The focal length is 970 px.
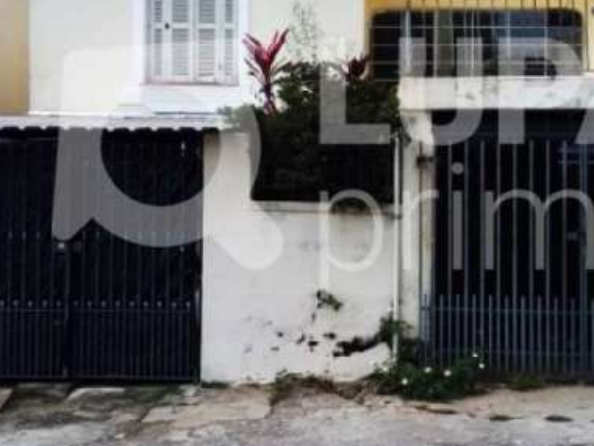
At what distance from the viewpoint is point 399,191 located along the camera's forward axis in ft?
29.4

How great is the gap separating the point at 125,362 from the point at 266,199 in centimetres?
198

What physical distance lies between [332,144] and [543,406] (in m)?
2.97

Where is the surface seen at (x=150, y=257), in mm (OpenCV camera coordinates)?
(-1348, 314, 9123)

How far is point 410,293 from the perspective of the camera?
9.07m

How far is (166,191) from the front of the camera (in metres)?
9.15

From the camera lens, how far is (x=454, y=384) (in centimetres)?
863

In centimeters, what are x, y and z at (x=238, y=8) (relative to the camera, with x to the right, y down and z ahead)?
(-72, -263, 1185)

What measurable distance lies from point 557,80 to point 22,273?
5282 millimetres

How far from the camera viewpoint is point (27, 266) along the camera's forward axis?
30.2 feet

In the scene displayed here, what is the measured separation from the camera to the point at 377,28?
13.0m

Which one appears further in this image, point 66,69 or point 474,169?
point 66,69

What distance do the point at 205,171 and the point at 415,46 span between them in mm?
4348

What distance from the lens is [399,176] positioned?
896 centimetres

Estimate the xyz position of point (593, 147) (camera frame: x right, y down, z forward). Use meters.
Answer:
(2.78, -0.70, 8.91)

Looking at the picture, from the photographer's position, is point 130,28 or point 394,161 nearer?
point 394,161

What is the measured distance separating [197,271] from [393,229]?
1.86 meters

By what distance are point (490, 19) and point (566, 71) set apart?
126 centimetres

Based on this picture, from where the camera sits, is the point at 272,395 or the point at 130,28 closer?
the point at 272,395

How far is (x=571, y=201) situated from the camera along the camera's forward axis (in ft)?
30.7

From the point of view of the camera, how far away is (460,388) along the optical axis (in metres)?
8.62
